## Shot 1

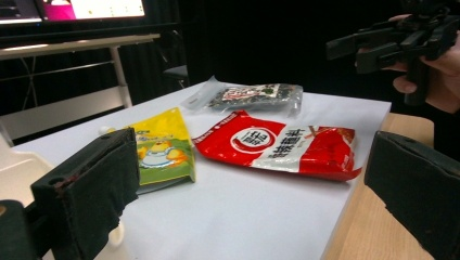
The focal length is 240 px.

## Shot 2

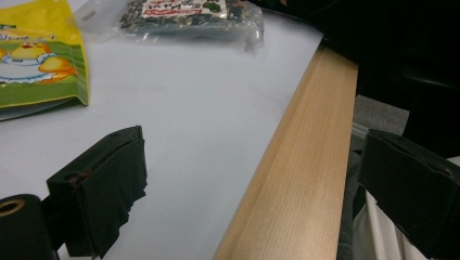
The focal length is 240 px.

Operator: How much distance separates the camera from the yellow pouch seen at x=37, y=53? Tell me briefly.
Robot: That's 21.6 cm.
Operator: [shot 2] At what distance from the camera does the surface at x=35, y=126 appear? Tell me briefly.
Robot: It's 18.2 cm away.
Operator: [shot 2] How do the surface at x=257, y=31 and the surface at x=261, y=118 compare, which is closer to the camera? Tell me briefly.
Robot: Going with the surface at x=261, y=118.
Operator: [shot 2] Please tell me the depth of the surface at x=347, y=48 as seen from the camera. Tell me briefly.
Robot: About 40.6 cm.
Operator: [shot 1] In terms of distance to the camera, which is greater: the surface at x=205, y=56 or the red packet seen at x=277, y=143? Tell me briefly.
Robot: Farther: the surface at x=205, y=56
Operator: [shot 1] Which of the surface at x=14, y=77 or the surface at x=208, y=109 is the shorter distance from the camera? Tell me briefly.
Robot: The surface at x=208, y=109, it seems.
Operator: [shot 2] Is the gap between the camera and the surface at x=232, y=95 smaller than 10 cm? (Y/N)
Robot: N
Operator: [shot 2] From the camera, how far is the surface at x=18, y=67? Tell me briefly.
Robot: 19.6 cm, roughly.
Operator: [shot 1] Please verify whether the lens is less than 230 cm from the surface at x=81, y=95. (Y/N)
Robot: Y
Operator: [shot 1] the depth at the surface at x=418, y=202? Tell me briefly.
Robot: That's 6.9 cm.
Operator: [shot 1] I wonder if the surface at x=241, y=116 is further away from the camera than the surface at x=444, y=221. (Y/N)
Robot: Y
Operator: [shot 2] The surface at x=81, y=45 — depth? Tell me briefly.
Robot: Maybe 25.5 cm.
